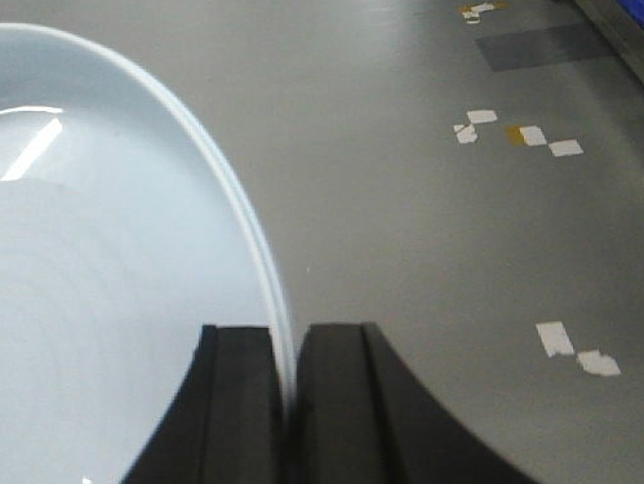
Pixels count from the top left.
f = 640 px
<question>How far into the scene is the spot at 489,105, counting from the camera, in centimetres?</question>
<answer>It's about 164.5cm away.</answer>
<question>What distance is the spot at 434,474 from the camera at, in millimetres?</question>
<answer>Approximately 77mm.</answer>
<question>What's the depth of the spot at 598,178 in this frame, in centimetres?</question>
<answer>Roughly 145.5cm.</answer>
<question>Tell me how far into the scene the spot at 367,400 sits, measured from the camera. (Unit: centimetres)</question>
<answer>I'd estimate 9.7cm.</answer>
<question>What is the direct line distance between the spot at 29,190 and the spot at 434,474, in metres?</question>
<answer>Somewhere around 0.141m.</answer>
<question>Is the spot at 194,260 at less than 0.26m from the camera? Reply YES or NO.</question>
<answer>YES.</answer>
